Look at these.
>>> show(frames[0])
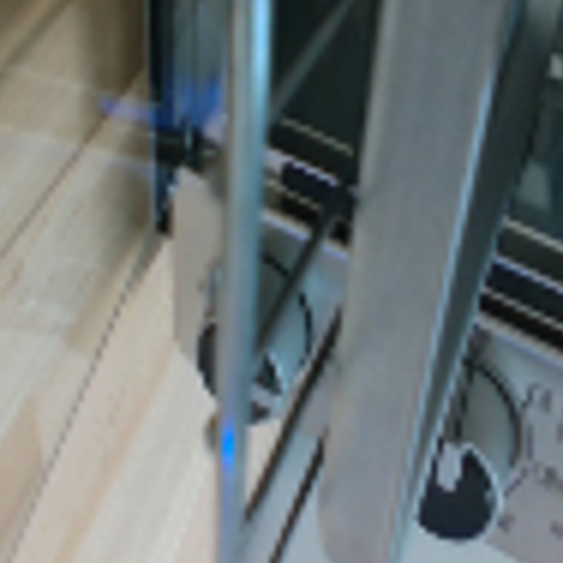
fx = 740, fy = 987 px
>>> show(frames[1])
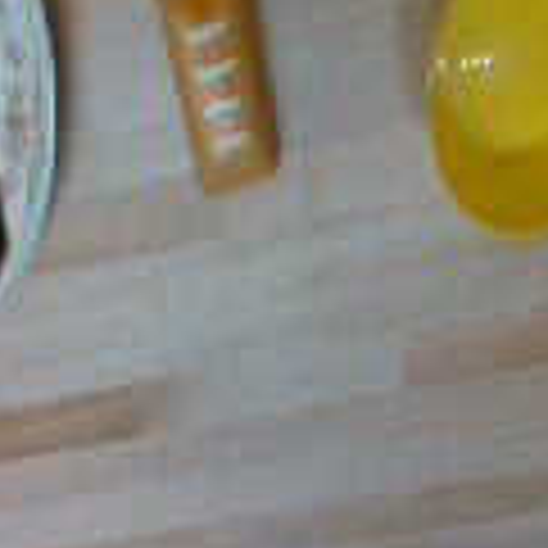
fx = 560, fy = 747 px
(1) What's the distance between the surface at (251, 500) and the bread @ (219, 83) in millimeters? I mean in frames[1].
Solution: 249 mm
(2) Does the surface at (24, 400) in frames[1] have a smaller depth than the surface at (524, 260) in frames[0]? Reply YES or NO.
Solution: NO
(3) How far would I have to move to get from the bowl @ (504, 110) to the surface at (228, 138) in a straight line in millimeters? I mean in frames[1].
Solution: 165 mm
